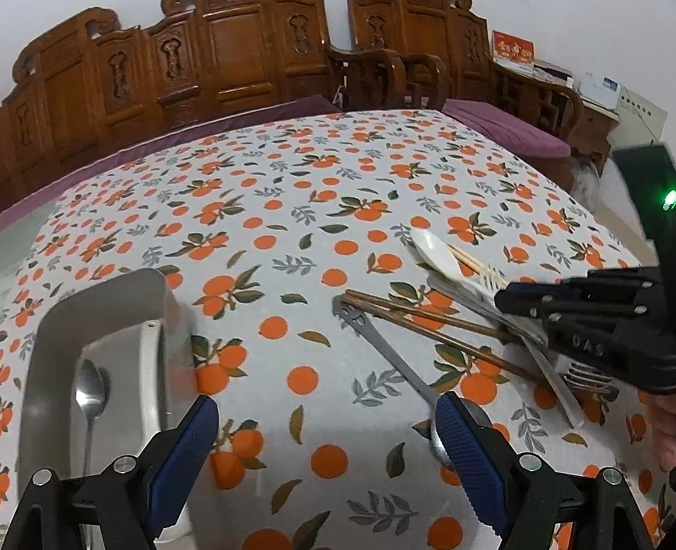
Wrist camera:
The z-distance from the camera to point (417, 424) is 0.18 metres.
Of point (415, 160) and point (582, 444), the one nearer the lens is point (582, 444).
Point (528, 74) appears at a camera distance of 1.23 metres.
